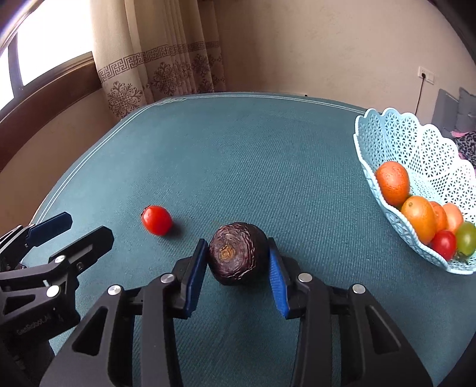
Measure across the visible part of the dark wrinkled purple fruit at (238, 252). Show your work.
Real span ~ 3.8 cm
Edges: (238, 222), (238, 284)
Apparent span = 284 - 222 = 62 px
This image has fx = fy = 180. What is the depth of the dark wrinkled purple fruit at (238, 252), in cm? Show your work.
Distance from the camera = focal length * real span / apparent span = 180 * 3.8 / 62 = 11.0 cm
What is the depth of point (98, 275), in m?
0.13
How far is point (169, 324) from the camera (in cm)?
5.2
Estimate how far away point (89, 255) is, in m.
0.08
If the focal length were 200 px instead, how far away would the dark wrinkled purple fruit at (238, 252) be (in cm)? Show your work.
Distance from the camera = focal length * real span / apparent span = 200 * 3.8 / 62 = 12.3 cm
